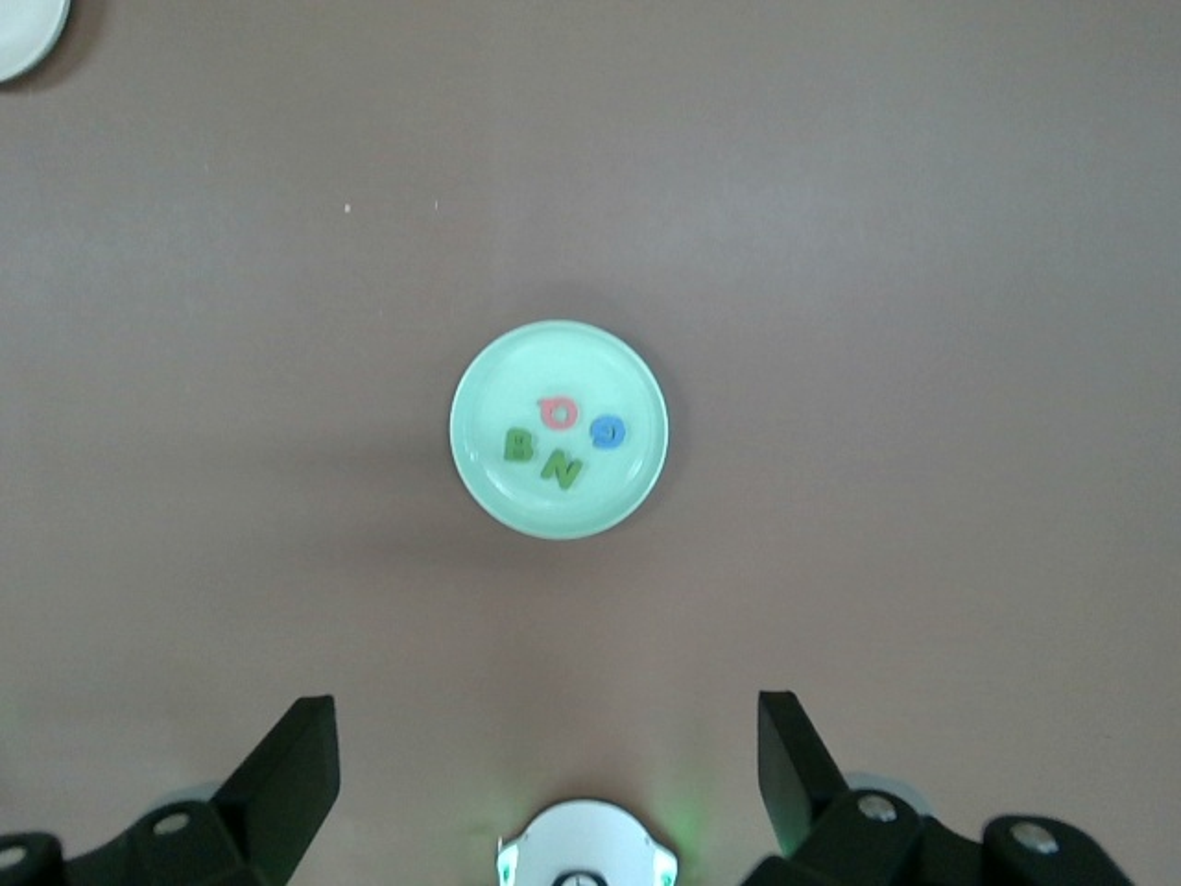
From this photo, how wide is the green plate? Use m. Roughly 0.197 m.
